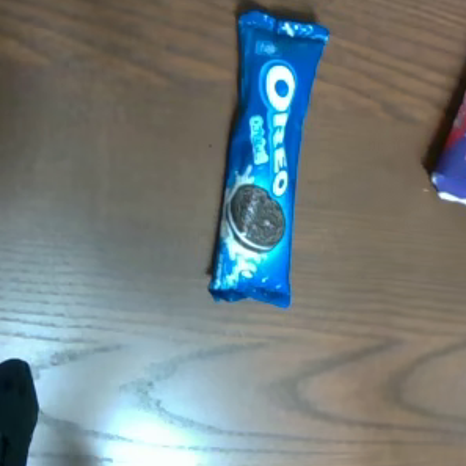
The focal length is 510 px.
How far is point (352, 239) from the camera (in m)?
0.403
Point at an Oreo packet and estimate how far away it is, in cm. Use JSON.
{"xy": [281, 44], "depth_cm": 34.2}
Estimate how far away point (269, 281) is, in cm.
36.2
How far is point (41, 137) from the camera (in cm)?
32.3
